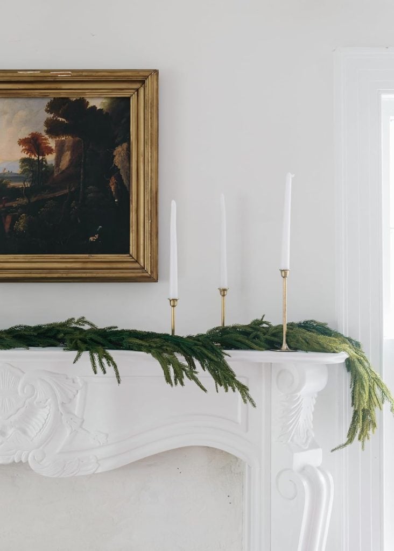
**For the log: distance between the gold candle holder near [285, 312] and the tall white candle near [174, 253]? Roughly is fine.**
1 foot

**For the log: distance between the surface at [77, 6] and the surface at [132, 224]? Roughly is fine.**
2 feet

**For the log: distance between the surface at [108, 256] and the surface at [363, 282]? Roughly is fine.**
2 feet

